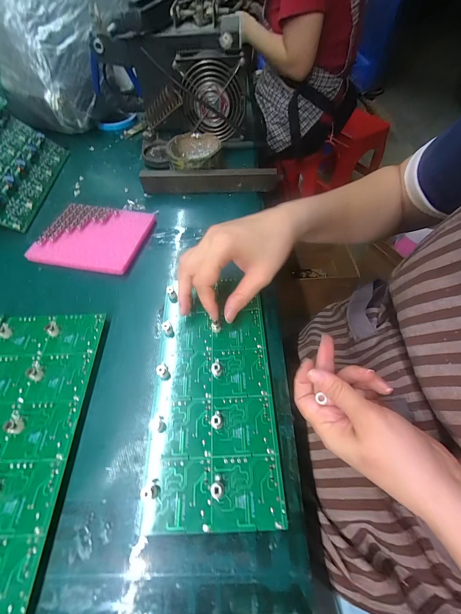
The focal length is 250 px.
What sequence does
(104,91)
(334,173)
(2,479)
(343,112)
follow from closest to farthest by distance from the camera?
(2,479) → (104,91) → (343,112) → (334,173)

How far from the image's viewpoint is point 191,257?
0.789ft

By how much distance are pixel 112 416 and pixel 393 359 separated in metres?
0.29

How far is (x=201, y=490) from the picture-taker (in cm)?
18.5

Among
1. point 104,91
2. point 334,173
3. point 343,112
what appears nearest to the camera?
point 104,91

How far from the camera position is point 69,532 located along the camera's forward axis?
0.18m

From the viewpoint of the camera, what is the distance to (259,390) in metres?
0.22

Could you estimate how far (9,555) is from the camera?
0.17 meters

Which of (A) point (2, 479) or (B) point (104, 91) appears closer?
(A) point (2, 479)

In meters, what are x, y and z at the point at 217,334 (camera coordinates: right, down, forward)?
(-0.014, 0.029, 0.257)

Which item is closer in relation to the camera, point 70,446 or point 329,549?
point 70,446

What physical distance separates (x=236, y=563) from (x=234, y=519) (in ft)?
0.08

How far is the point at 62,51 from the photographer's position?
0.42 meters

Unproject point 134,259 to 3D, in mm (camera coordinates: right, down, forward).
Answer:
(-127, -63, 326)

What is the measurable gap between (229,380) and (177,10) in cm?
57.1

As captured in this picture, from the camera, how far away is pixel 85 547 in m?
0.17

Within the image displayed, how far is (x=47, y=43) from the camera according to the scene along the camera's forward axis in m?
0.41

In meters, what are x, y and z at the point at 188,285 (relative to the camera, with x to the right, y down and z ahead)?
(-0.042, -0.021, 0.247)

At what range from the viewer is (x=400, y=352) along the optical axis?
26.4cm

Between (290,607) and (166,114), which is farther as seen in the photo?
(166,114)

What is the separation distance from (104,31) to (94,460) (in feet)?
1.95

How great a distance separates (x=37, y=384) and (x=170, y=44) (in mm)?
537

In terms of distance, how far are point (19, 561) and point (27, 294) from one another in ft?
0.83
